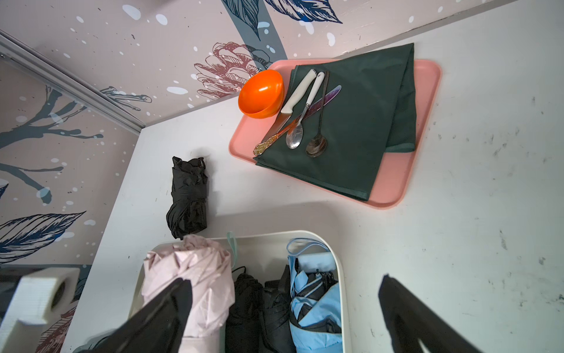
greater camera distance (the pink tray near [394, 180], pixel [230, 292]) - the pink tray near [394, 180]
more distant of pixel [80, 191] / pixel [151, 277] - pixel [80, 191]
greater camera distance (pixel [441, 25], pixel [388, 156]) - pixel [441, 25]
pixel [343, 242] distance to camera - 312 millimetres
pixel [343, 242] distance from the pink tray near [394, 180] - 120 millimetres
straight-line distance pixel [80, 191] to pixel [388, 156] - 855 millimetres
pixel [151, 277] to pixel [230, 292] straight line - 82 millimetres
